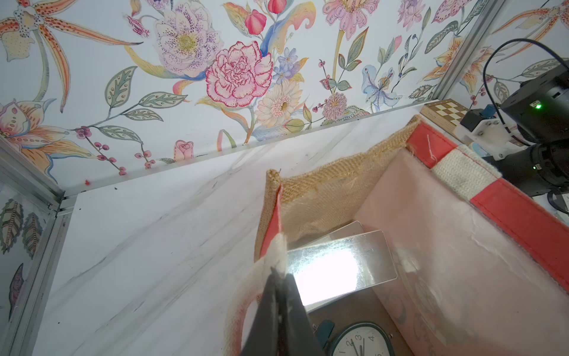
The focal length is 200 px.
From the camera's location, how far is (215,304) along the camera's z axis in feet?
0.974

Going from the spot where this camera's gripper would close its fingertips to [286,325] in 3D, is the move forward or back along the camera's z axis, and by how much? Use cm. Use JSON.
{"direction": "back", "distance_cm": 2.8}

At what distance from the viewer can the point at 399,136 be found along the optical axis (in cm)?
19.2

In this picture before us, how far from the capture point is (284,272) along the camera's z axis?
0.300 feet

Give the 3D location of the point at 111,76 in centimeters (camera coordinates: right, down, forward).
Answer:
(-29.8, -15.8, 34.7)

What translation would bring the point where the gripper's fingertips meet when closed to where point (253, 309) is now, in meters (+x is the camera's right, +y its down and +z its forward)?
(-0.021, 0.043, 0.051)

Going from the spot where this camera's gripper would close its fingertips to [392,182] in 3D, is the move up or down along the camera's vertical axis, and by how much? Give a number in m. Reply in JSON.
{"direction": "up", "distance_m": 0.041}

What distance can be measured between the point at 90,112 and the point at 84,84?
0.048 m

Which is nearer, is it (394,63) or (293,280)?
(293,280)

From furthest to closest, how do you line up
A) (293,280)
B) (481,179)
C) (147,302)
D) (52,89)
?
(52,89)
(147,302)
(481,179)
(293,280)

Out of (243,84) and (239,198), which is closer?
(239,198)

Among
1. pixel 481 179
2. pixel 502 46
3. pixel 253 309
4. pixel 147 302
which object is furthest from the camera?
pixel 502 46

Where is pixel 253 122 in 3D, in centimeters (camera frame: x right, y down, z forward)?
(-7.4, -12.4, 51.6)

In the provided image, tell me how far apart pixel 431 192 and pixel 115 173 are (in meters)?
0.583

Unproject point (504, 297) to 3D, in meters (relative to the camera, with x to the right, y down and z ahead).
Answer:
(0.183, 0.095, 0.164)

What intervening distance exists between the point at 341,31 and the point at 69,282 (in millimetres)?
685

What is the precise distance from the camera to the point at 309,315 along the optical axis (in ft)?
0.915

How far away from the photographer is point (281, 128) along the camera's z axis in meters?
0.566

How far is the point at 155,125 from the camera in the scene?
0.424 metres

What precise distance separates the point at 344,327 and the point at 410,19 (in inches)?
26.94

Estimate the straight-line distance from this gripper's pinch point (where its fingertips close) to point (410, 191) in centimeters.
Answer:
18.0

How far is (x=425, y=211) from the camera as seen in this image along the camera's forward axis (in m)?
0.202

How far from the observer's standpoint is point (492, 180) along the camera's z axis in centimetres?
16.2

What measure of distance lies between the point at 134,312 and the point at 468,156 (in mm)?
438

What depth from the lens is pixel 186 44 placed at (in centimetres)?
36.3

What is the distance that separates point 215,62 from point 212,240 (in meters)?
0.322

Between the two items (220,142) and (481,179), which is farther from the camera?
(220,142)
